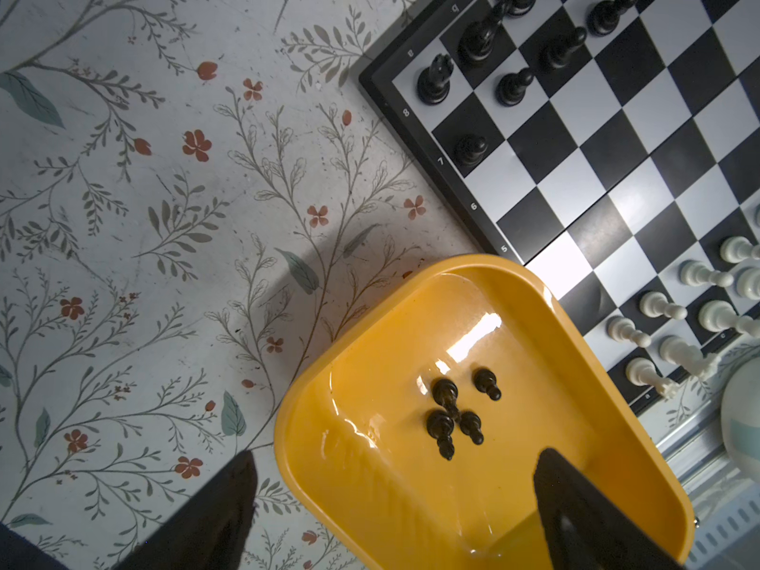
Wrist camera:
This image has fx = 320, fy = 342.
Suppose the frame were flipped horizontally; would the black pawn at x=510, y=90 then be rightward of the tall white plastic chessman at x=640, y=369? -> yes
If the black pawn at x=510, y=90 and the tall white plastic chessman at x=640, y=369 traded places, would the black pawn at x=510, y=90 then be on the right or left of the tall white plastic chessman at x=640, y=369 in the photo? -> right
